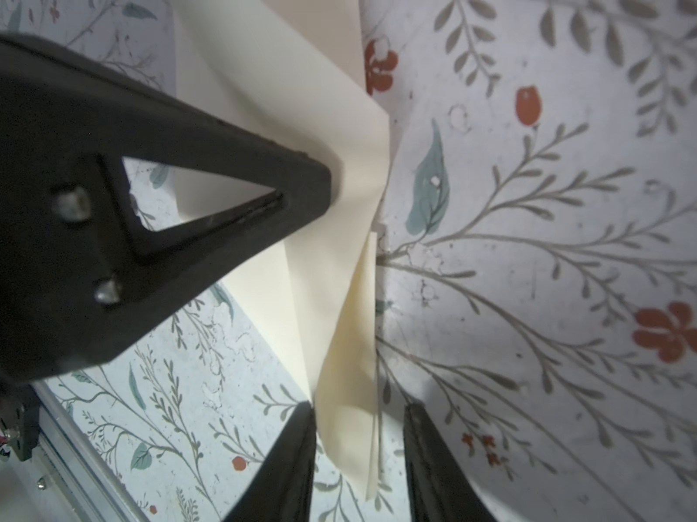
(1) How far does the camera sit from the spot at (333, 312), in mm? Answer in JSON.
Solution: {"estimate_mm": 110}
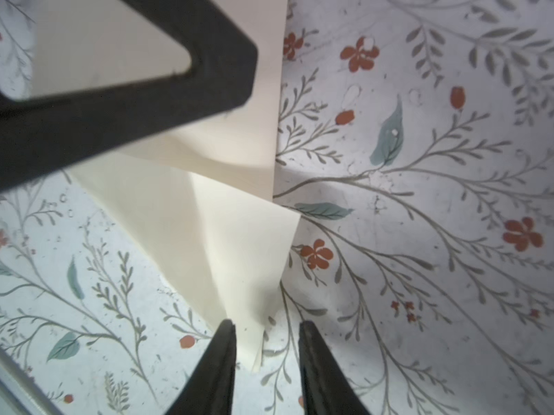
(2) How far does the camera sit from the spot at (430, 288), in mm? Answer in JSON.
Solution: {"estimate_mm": 112}
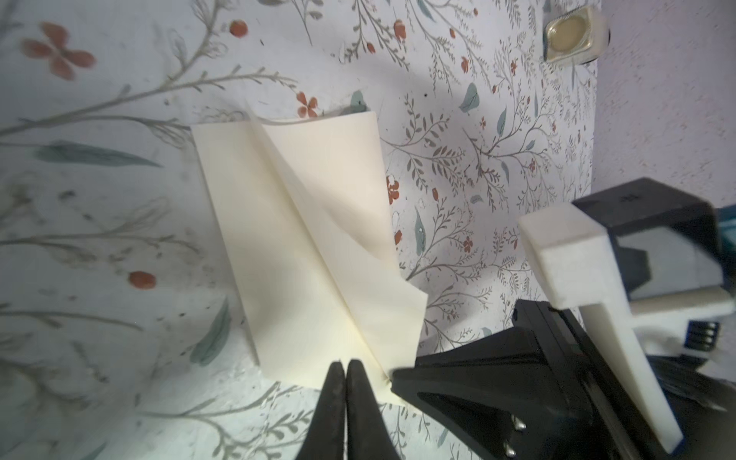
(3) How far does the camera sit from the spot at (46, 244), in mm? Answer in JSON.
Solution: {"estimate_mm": 77}
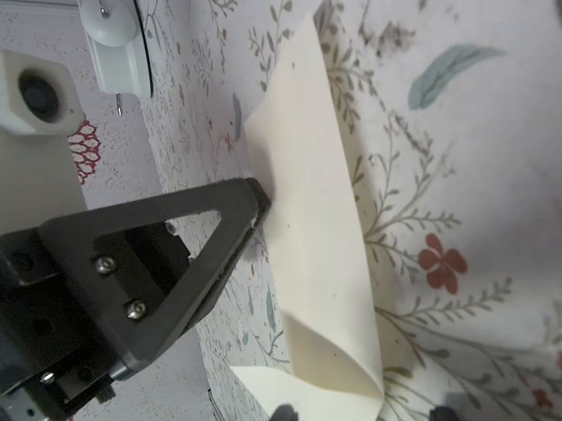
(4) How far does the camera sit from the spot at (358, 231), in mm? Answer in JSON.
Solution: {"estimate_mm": 108}
